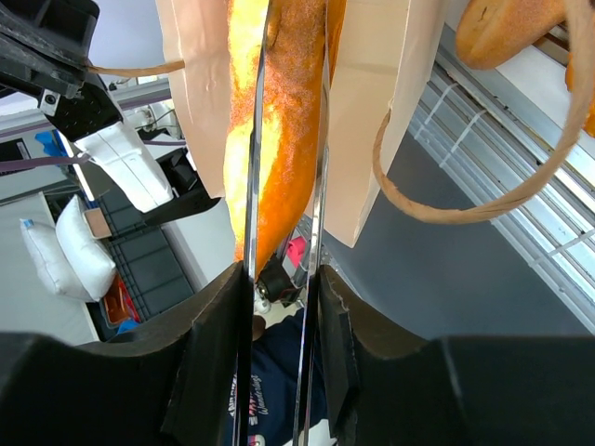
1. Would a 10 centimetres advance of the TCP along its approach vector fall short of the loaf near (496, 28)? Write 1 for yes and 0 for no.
1
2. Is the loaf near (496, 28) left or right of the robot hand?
right
